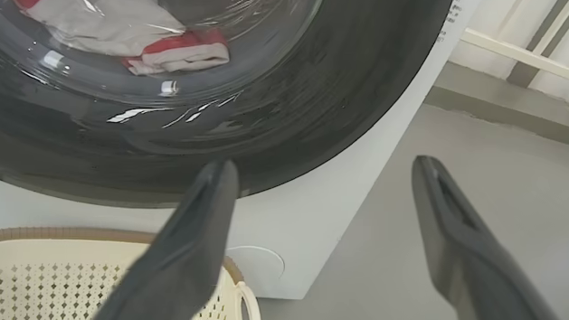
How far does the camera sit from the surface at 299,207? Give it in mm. Approx. 495 mm.
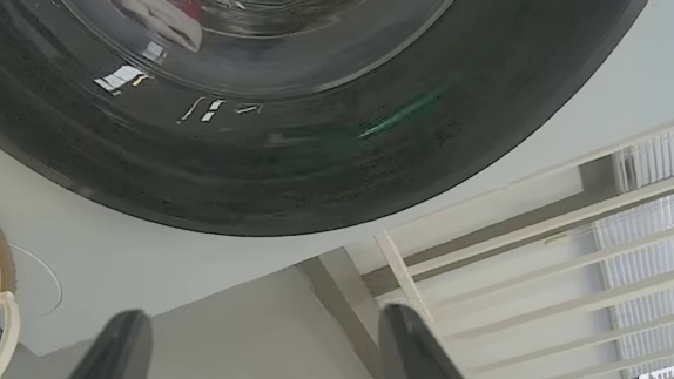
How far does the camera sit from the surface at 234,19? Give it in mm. Approx. 415 mm.
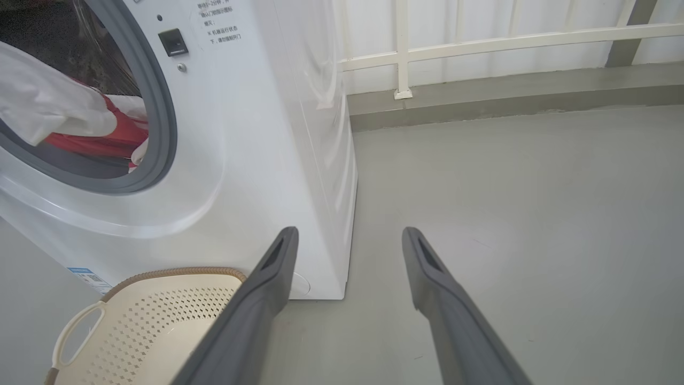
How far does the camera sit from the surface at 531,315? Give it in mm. Approx. 391 mm.
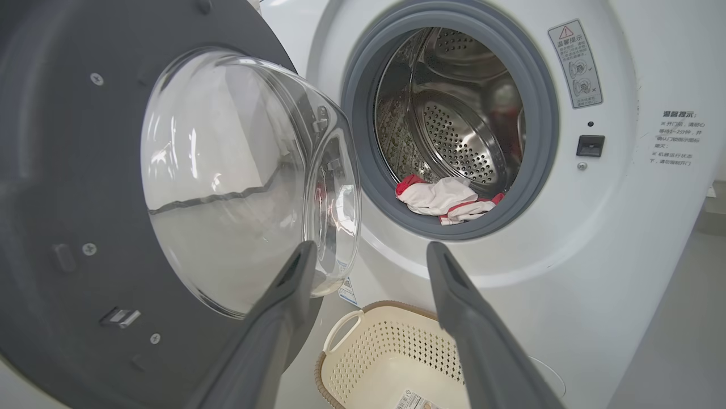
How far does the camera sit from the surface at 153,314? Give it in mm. Approx. 182 mm.
